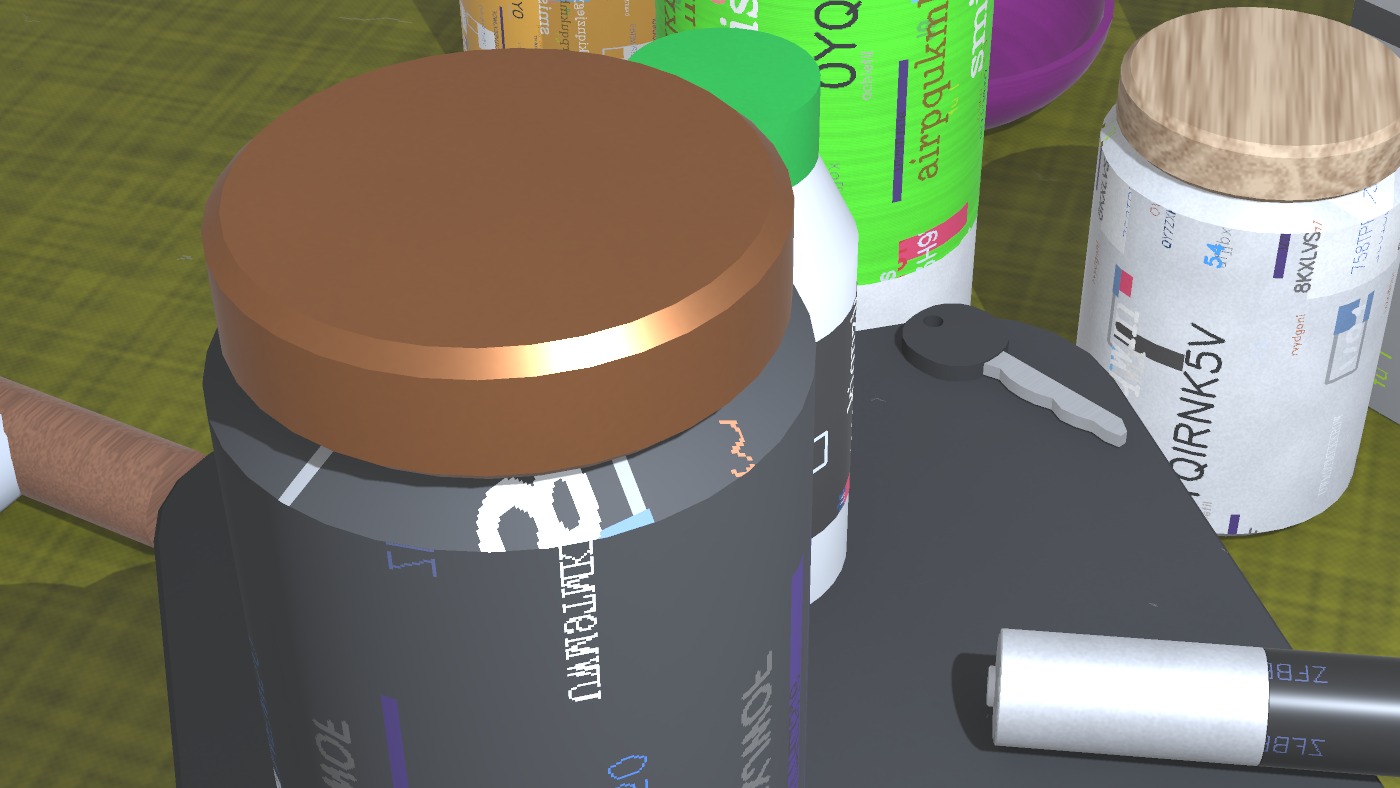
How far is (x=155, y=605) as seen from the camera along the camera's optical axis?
0.550 metres

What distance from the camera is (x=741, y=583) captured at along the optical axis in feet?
0.727

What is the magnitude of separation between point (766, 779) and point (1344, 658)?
0.134 metres

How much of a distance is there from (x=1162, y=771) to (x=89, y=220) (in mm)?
442

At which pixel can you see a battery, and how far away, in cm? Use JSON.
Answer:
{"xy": [1196, 702], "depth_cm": 33.8}

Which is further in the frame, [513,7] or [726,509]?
[513,7]

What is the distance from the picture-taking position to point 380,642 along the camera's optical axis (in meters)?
0.215

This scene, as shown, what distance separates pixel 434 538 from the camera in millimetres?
206

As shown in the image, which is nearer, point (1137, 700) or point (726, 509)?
point (726, 509)

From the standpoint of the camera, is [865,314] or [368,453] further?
[865,314]

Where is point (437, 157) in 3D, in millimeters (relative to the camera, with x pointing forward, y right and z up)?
(221, -26, 23)

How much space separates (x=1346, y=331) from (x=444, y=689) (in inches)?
14.11

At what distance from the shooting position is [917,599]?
380 mm

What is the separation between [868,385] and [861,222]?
15.3 cm

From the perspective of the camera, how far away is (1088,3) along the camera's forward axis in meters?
0.734

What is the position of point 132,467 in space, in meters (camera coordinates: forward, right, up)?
(0.553, -0.141, -0.018)

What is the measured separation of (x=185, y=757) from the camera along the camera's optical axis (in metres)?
0.353

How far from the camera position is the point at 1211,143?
49.8 centimetres
